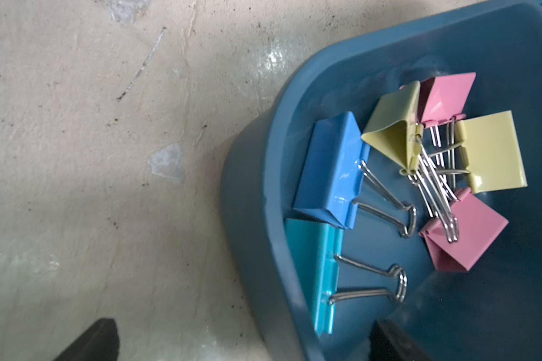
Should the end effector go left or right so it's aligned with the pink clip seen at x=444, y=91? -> right
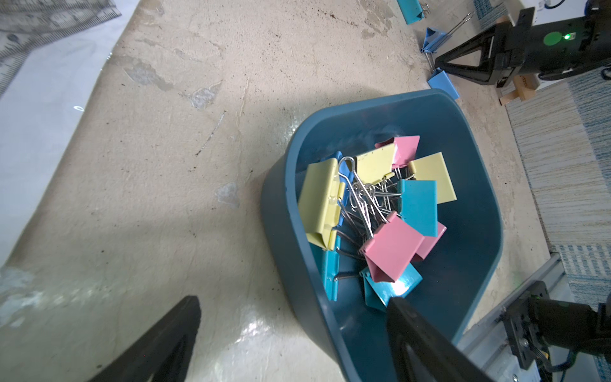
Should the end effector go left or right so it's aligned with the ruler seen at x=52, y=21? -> left
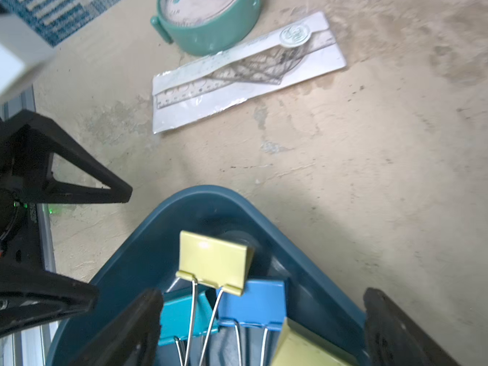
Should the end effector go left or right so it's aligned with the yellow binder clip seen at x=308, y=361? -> right
